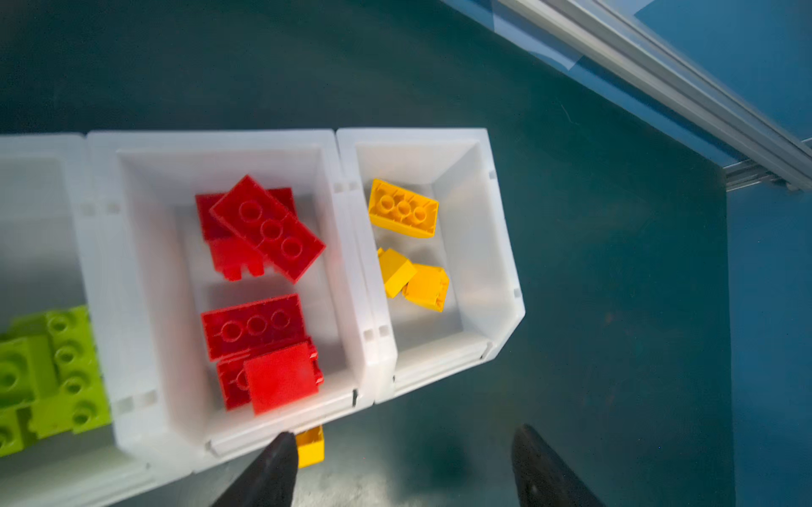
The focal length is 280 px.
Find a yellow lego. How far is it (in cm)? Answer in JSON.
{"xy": [401, 212], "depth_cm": 25.2}
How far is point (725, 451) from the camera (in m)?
0.429
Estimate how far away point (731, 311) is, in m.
0.465
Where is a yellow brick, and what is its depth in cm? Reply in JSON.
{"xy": [399, 270], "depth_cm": 23.6}
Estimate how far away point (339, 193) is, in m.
0.176
